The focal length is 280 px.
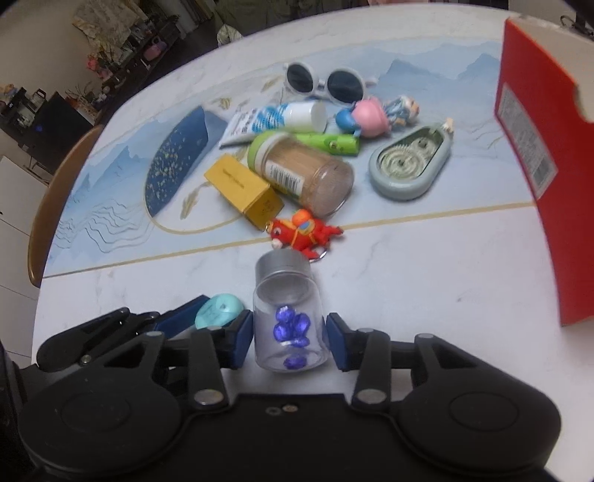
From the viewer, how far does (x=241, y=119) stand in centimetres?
27.7

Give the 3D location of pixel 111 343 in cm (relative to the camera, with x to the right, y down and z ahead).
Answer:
(-11.6, 5.8, 14.4)

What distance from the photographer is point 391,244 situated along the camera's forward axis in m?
0.187

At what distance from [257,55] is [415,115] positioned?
317mm

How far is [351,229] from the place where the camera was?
0.203 m

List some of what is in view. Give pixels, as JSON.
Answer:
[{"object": "red box", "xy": [534, 148]}]

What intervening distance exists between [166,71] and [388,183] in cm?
363.5

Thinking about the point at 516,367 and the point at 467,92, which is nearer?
the point at 516,367

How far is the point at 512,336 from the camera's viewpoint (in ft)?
0.435

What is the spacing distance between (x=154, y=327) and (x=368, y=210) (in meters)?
0.176

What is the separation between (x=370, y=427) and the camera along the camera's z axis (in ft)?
0.155

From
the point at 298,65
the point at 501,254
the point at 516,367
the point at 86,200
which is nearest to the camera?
the point at 516,367

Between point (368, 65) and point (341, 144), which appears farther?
point (368, 65)

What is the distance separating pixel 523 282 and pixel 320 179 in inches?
6.42

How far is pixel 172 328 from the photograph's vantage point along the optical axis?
0.578ft

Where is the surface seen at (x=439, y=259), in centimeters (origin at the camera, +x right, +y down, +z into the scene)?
(10.1, 0.4, 17.1)

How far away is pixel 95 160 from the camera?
459 mm

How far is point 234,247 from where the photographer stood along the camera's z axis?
0.233 m
